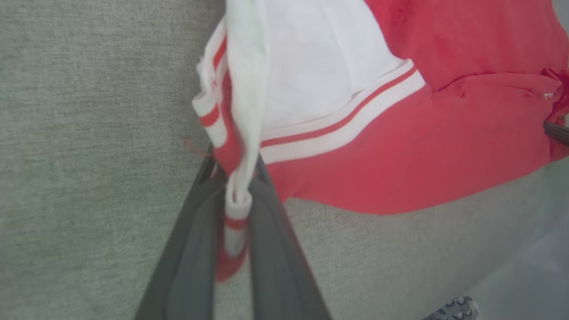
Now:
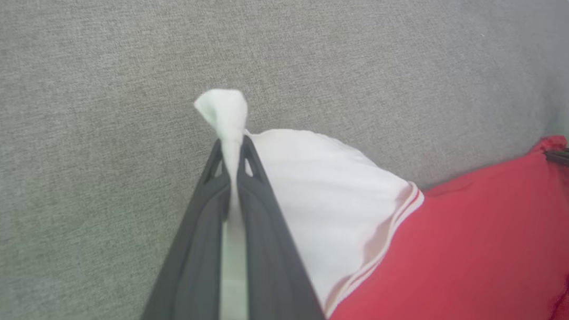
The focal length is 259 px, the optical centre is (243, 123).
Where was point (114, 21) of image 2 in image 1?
out of view
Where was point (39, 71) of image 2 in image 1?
out of view
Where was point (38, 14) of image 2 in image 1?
out of view
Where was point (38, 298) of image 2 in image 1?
out of view
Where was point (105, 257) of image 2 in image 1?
out of view
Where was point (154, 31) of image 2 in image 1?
out of view
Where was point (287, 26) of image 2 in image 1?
out of view
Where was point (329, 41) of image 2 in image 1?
out of view
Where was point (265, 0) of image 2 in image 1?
out of view
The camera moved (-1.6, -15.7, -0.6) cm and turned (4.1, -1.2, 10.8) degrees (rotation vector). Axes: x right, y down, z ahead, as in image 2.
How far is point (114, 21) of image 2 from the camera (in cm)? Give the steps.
Same point in image 1: out of view, so can't triangulate
Depth ≈ 17.2 cm
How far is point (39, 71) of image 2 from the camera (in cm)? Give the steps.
Same point in image 1: out of view, so can't triangulate
Depth ≈ 15.1 cm
